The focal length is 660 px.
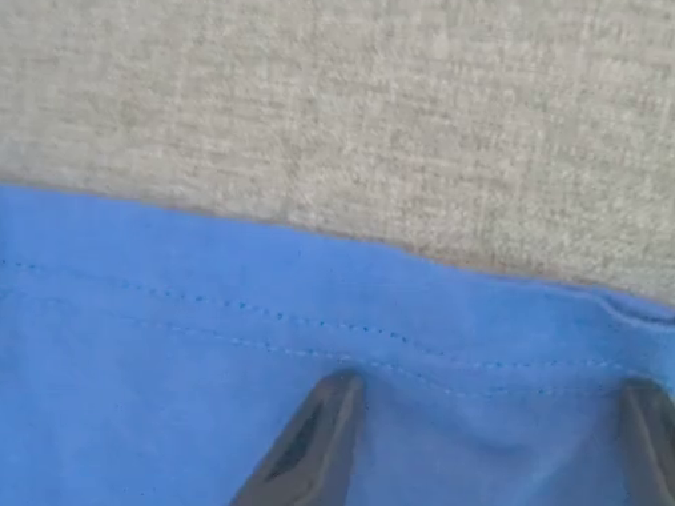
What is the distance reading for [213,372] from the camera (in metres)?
0.122

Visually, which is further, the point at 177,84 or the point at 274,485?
the point at 177,84

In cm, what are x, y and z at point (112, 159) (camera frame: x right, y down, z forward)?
(-4.2, -1.7, 13.9)

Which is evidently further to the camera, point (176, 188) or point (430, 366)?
point (176, 188)

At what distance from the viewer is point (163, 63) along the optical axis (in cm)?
13.4

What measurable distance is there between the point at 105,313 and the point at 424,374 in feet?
0.194

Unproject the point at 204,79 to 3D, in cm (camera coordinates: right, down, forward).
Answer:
(-2.3, -3.1, 13.1)

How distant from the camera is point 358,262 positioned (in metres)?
0.111

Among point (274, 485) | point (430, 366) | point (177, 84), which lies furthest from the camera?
point (177, 84)

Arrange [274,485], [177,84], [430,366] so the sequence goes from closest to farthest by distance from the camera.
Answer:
1. [274,485]
2. [430,366]
3. [177,84]

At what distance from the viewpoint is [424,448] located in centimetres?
10.6

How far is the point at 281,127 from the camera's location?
12.4 centimetres

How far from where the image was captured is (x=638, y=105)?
0.327 ft

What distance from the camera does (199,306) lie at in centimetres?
12.1

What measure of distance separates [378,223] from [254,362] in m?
0.033

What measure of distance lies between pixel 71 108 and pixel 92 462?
6.8 centimetres

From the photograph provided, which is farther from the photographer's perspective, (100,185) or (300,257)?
(100,185)

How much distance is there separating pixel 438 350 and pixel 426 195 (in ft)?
0.089

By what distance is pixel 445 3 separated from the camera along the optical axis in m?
0.113

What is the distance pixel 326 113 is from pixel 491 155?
0.031 m

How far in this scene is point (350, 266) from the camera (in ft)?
0.366

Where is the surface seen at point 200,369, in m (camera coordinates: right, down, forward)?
(-0.024, 0.021, 0.123)

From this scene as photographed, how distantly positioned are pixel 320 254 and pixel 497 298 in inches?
1.27
